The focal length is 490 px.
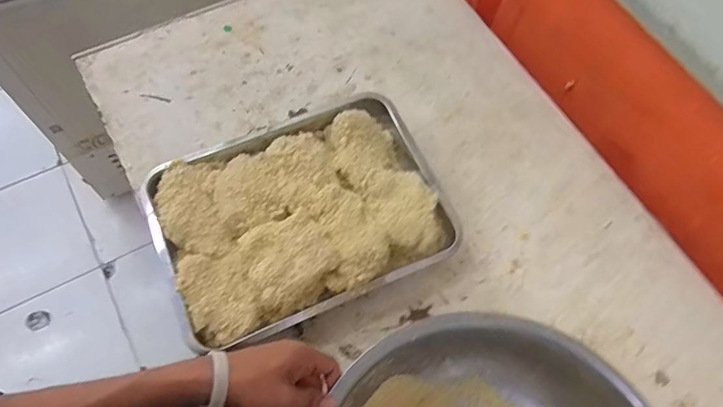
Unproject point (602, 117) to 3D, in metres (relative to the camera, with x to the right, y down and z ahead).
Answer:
(0.447, -0.159, 0.903)

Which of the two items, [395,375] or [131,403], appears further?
[395,375]

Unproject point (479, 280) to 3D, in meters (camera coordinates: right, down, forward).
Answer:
(0.168, 0.110, 0.692)

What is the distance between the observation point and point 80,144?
4.334 ft

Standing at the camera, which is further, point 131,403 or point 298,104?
point 298,104

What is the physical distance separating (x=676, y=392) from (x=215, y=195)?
0.677 m

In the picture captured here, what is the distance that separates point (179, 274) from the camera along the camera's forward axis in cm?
62.8

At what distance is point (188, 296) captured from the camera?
0.617m

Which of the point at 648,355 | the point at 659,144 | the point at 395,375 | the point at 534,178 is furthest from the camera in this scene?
the point at 659,144

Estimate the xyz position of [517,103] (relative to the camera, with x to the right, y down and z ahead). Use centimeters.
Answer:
(26.4, -16.9, 82.0)

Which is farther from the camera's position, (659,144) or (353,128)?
(659,144)

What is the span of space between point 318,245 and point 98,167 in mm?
1047

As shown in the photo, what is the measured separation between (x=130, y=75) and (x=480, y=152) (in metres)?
0.587

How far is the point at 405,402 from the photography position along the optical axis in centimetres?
59.7

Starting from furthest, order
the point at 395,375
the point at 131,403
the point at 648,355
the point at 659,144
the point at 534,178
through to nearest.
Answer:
the point at 659,144 > the point at 534,178 > the point at 648,355 > the point at 395,375 > the point at 131,403

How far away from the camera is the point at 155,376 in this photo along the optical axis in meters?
0.417

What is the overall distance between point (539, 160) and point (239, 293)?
19.73 inches

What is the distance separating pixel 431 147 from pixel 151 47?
1.652 ft

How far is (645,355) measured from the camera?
2.192ft

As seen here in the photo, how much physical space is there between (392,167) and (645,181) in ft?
1.578

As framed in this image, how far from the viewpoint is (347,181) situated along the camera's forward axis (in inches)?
27.68

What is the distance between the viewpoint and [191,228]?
2.147 feet

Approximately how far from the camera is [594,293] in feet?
2.281
